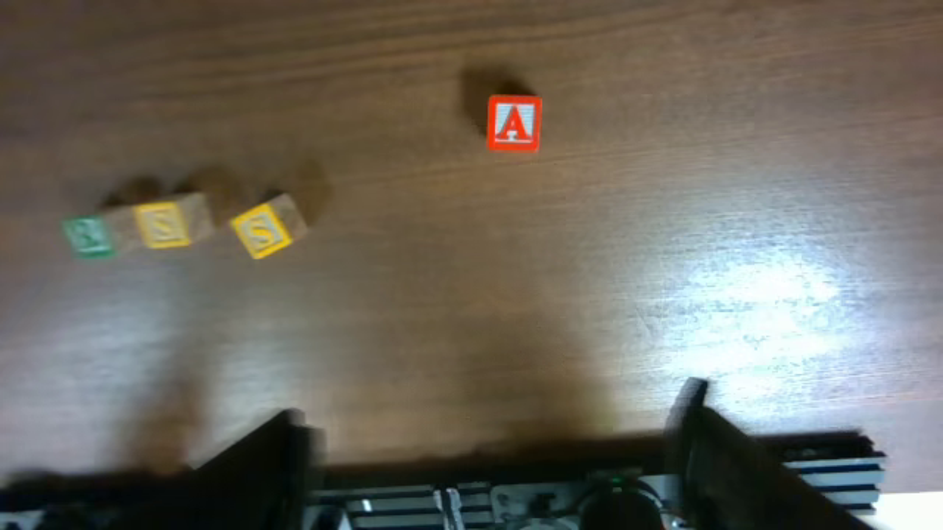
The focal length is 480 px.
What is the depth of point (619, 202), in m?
0.324
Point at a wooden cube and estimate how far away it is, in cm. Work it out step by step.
Pixel: (103, 236)
Opposite edges: (97, 215), (107, 256)
Apparent size = √((107 - 97)² + (256 - 215)²) = 42 px
Actual size ≈ 2.9 cm
Depth = focal length · actual size / apparent size = 480 · 2.9 / 42 = 33.1 cm
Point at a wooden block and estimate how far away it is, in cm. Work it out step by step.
Pixel: (270, 227)
Opposite edges: (242, 242), (298, 211)
Apparent size = √((298 - 242)² + (242 - 211)²) = 64 px
Actual size ≈ 4.2 cm
Depth = focal length · actual size / apparent size = 480 · 4.2 / 64 = 31.5 cm
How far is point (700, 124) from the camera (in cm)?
30.2
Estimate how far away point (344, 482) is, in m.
0.428
